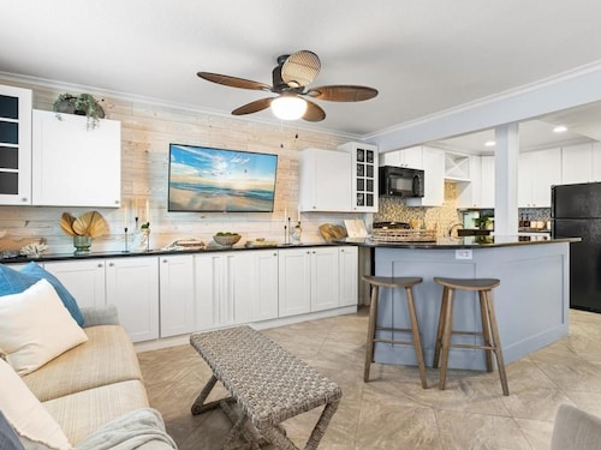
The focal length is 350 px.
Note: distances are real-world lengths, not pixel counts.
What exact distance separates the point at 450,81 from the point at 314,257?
2371mm

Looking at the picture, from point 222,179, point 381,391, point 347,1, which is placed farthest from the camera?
point 222,179

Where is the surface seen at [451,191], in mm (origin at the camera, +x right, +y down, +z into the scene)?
(2806, -627, 6423)

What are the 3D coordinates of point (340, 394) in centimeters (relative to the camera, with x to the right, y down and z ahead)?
(17, 72, 152)

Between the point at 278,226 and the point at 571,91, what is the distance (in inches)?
129

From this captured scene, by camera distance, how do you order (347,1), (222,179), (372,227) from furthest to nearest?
(372,227) → (222,179) → (347,1)

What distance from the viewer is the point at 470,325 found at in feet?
9.12

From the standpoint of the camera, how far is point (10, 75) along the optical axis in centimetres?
317

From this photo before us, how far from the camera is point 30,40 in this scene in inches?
101

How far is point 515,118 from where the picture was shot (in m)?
3.21

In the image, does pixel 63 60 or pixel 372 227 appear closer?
pixel 63 60

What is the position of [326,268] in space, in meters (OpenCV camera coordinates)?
(0.33, 0.53, 4.37)

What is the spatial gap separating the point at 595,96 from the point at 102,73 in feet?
13.3

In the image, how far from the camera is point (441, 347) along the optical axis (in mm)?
2734

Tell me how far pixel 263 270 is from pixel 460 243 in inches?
81.1

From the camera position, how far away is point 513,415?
211 centimetres

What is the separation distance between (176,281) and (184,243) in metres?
0.42

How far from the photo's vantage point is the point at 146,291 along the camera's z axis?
331 centimetres

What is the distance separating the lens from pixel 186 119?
13.1ft

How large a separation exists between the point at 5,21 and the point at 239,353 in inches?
101

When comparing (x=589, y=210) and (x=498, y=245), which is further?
(x=589, y=210)

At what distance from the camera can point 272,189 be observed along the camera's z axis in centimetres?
437

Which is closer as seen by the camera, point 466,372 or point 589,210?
point 466,372
